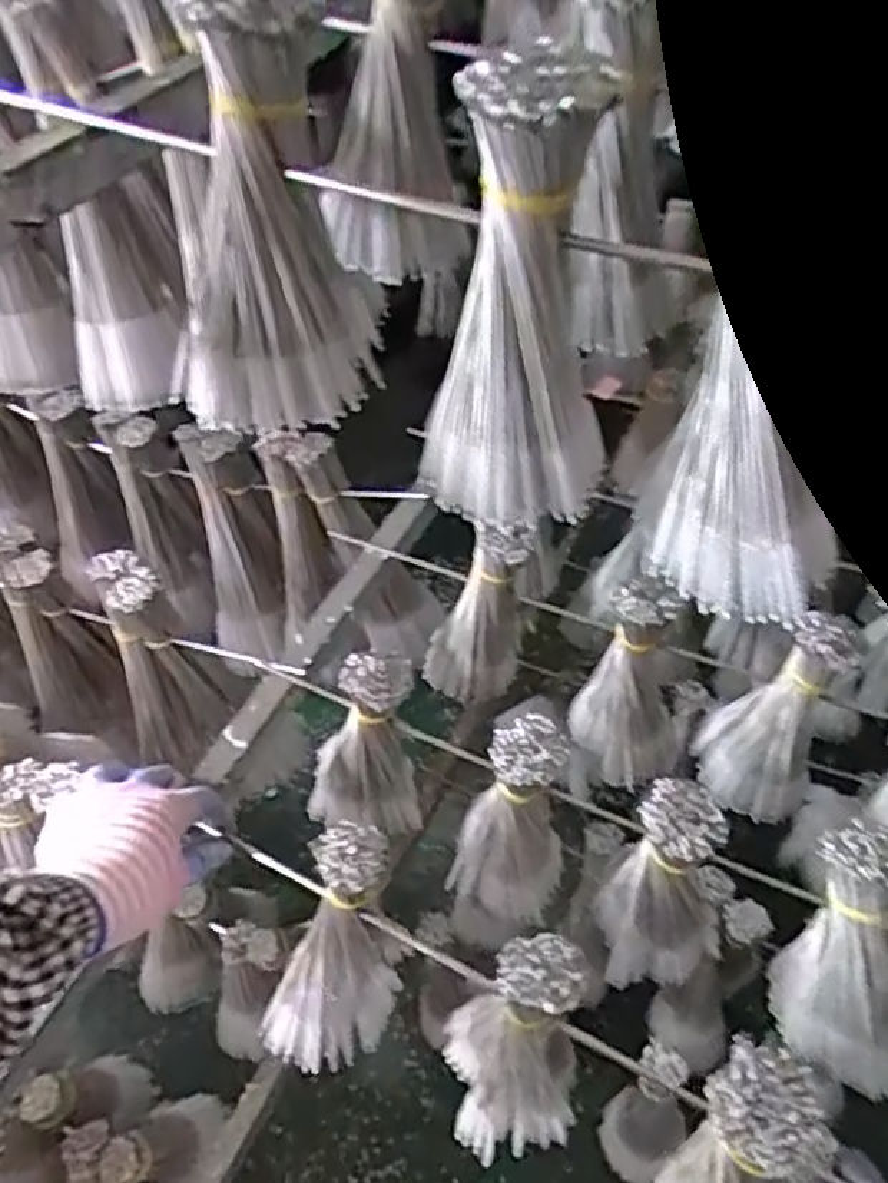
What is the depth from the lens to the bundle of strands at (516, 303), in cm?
31.9
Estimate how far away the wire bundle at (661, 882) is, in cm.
58.0
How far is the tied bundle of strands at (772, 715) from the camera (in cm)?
63.1
